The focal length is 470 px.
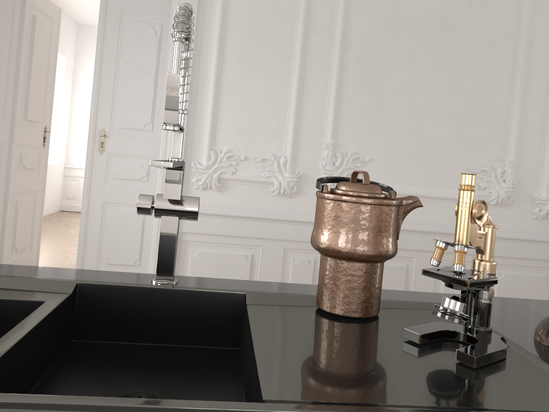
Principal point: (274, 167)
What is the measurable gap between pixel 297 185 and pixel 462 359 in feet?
8.98

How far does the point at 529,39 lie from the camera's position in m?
3.64

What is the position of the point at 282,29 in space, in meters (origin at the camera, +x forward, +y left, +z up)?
(3.42, -0.06, 1.00)

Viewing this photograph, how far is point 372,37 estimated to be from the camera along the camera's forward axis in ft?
11.5

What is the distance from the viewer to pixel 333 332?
0.83 m

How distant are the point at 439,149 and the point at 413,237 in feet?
2.27

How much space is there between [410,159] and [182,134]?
9.21ft

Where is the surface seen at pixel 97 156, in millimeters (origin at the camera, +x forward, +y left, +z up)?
(3841, 1436, 90)

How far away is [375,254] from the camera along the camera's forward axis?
34.7 inches

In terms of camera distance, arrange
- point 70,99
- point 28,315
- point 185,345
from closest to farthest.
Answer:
point 28,315 → point 185,345 → point 70,99

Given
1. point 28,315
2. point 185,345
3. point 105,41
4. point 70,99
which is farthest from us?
point 70,99

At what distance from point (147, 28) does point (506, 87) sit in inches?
113

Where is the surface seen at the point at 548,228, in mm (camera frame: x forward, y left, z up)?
(3682, -2126, -467)

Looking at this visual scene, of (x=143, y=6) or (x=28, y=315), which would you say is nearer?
(x=28, y=315)

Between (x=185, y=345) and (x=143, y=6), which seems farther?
(x=143, y=6)

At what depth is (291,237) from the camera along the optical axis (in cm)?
344

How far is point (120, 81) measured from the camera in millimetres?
3857

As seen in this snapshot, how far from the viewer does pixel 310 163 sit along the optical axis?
11.4 ft

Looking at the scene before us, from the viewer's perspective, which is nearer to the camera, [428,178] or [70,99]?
[428,178]

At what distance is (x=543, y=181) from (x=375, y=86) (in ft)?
4.97

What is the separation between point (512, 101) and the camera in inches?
143

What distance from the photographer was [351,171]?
3.47 m

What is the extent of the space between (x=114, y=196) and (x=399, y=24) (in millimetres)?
2604
